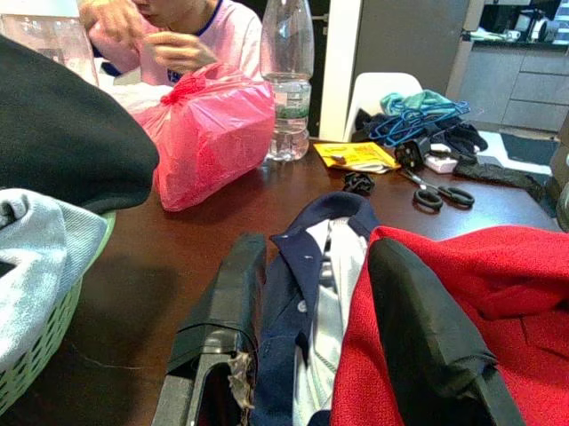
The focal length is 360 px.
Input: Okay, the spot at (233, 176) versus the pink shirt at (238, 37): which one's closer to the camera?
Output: spot at (233, 176)
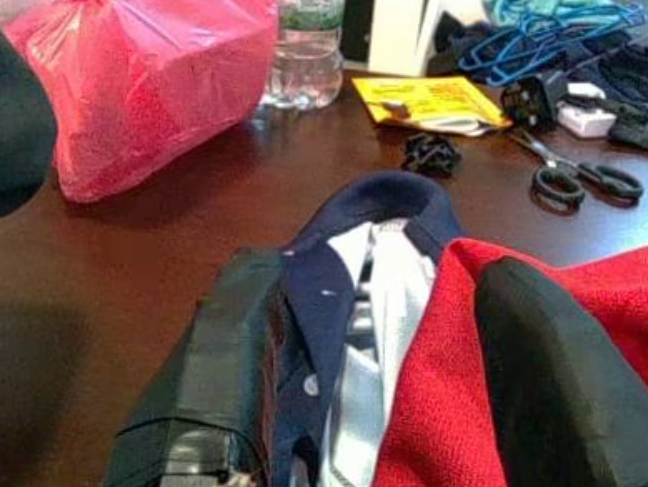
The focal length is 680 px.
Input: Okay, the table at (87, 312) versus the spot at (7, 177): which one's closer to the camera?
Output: spot at (7, 177)
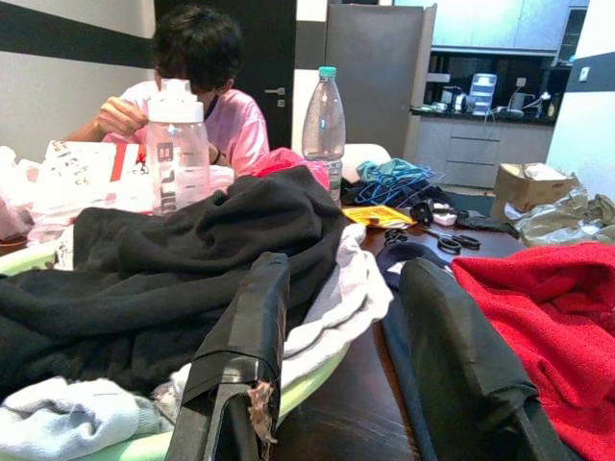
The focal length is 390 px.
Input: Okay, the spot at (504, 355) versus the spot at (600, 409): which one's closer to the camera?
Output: spot at (504, 355)
